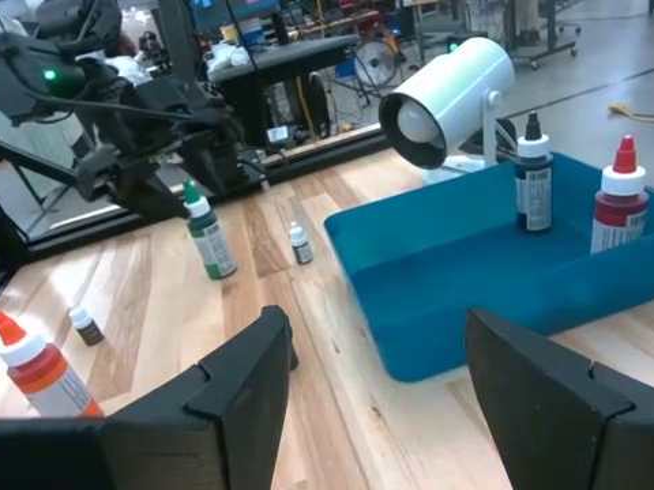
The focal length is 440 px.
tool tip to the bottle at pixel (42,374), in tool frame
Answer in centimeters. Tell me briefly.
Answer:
Estimate: 22.5 cm left, 14.3 cm down and 17.0 cm forward.
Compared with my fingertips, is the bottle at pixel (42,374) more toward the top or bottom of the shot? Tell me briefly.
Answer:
The bottle at pixel (42,374) is nearer the bottom of the shot than the fingertips.
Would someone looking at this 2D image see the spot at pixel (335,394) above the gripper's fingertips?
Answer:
No.
